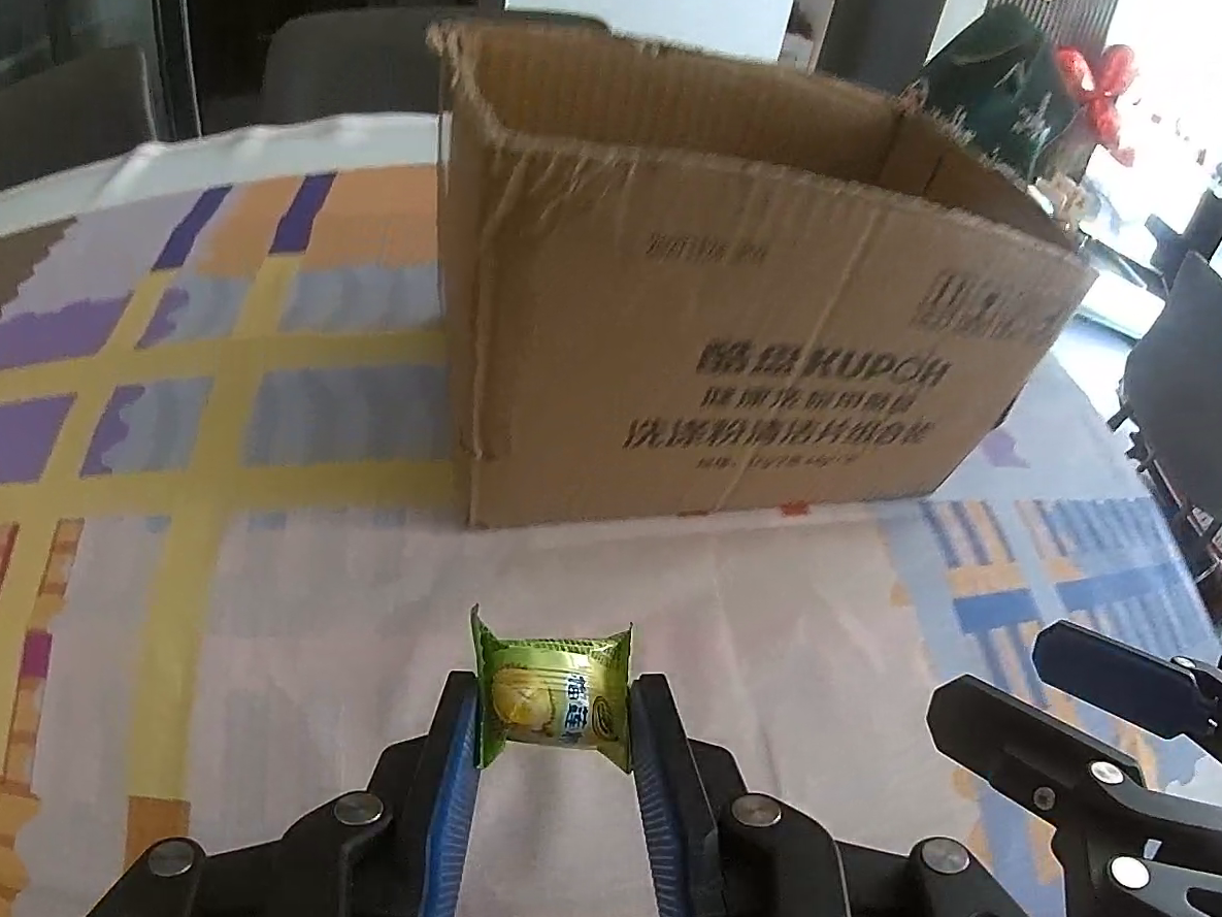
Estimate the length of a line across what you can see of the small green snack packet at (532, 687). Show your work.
Real size ≈ 2.8 cm
Opposite edges: (479, 686), (628, 691)
Size in the image = √((628 - 479)² + (691 - 686)²) = 149 px
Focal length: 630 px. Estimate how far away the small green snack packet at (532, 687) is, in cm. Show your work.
Distance = focal length × real size / size in the image = 630 × 2.8 / 149 = 11.8 cm
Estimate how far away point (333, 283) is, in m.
0.322
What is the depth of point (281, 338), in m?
0.291
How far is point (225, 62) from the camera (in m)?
2.187
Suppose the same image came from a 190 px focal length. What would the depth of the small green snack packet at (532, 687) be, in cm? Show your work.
Distance = focal length × real size / size in the image = 190 × 2.8 / 149 = 3.6 cm
